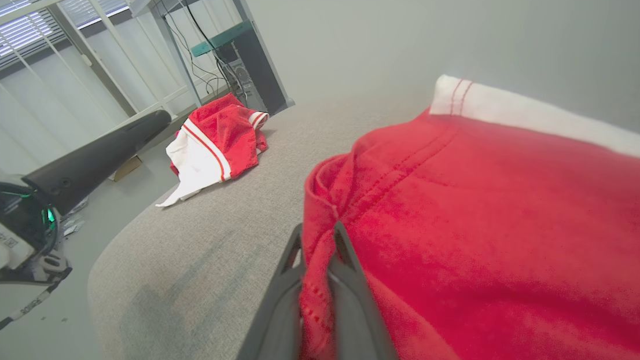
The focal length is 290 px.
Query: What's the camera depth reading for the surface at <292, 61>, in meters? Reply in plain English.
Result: 0.945 metres.
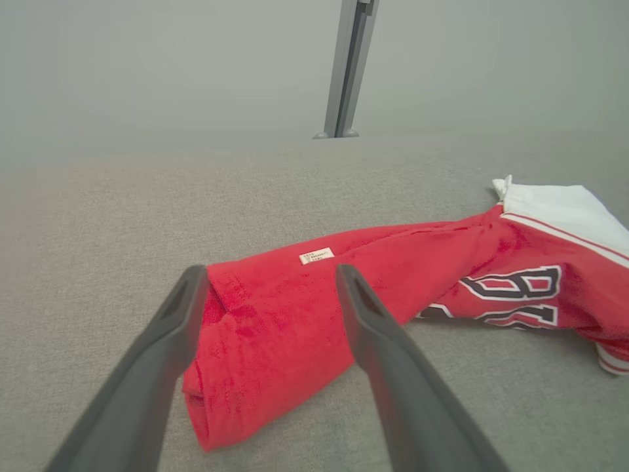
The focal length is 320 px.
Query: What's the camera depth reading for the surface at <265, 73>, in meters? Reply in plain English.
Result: 0.625 metres.
